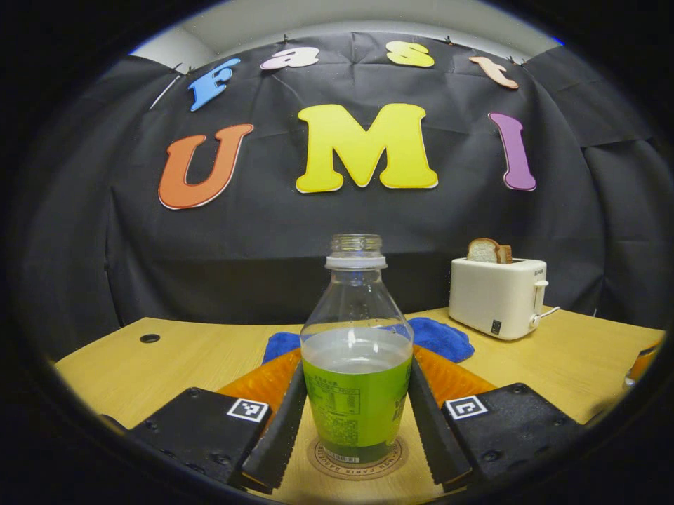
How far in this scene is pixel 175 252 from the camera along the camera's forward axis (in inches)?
18.08

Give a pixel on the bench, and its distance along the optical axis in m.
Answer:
[185, 351], 0.304 m

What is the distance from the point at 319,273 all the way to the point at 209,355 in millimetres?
286

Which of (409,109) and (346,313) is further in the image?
(409,109)

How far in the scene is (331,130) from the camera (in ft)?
1.497

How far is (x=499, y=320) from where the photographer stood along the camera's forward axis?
295mm

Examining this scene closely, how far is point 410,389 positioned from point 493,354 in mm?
274

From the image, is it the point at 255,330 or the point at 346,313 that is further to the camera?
the point at 255,330

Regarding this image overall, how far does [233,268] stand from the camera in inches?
18.07

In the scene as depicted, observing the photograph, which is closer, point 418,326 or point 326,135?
point 418,326

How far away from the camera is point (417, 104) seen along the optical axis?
0.448 metres

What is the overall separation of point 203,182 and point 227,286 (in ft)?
0.991

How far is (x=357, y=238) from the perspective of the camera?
0.358ft

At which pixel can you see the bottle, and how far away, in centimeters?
[356, 351], 9.1 centimeters

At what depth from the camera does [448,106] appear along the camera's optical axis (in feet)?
1.459

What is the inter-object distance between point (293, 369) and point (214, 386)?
214mm

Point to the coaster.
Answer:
(359,471)

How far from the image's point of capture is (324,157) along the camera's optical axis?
457mm

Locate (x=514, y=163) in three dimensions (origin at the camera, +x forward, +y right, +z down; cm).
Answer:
(44.0, 49.4, -29.4)

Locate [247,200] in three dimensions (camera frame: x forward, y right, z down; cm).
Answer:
(46.4, -20.1, -13.1)
